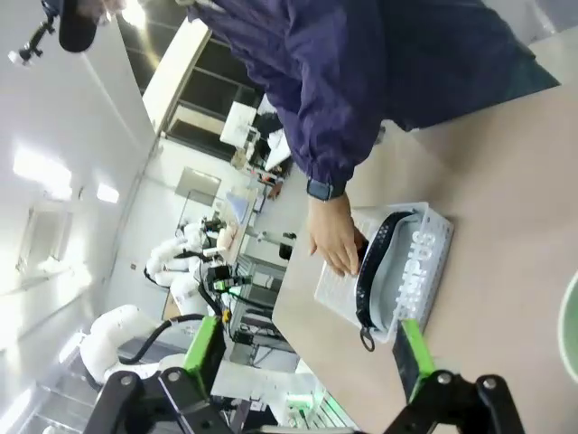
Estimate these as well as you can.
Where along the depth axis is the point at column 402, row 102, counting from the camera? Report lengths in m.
0.569
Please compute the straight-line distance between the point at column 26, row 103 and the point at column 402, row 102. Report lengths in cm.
242.2
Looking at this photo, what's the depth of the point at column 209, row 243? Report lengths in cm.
256.9
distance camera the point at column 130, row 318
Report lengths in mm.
918
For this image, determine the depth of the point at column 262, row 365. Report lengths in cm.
250.6
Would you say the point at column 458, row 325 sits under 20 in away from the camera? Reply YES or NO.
YES
